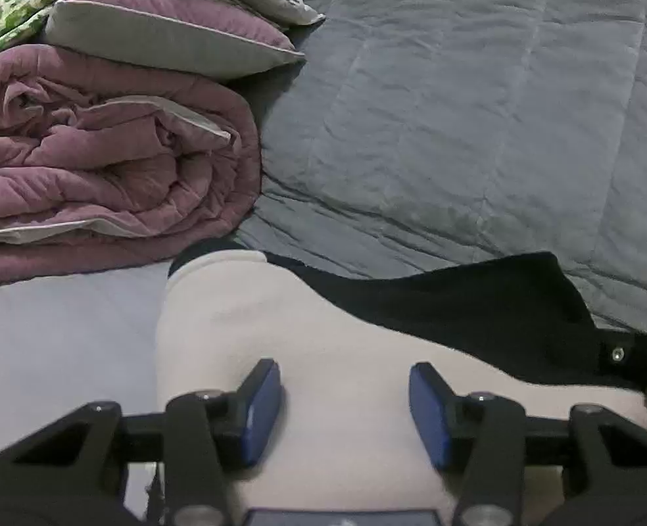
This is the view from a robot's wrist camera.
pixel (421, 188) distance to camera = 0.605 m
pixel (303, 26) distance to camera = 0.806 m
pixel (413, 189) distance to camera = 0.613 m
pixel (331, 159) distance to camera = 0.700 m
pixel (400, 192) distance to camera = 0.624 m
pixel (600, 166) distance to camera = 0.467 m
